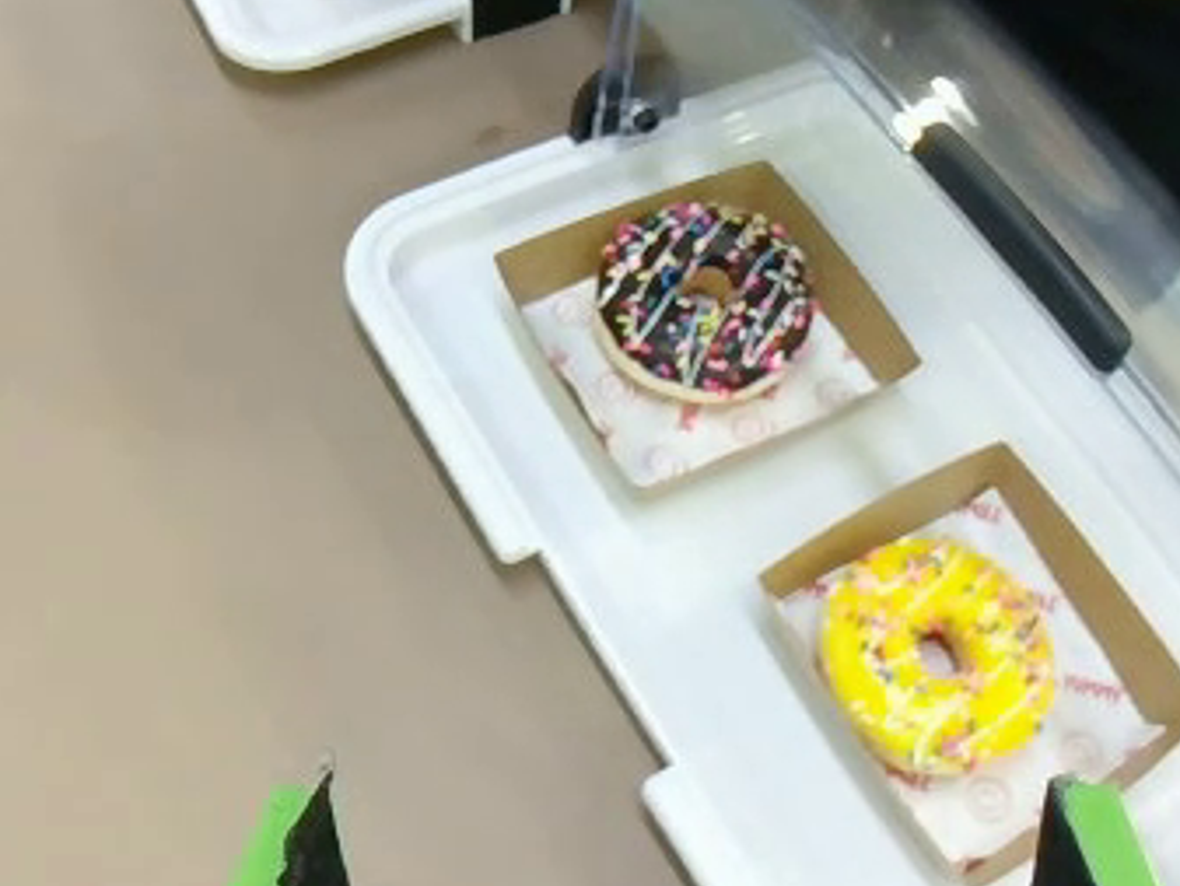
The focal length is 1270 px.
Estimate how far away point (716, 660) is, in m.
0.478
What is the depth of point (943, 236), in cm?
59.8
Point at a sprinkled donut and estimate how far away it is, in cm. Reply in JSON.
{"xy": [705, 285], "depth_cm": 52.9}
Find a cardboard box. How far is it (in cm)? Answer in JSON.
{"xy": [1164, 695], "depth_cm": 47.7}
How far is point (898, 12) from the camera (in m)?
0.416
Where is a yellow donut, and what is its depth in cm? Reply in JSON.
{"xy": [915, 593], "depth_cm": 46.7}
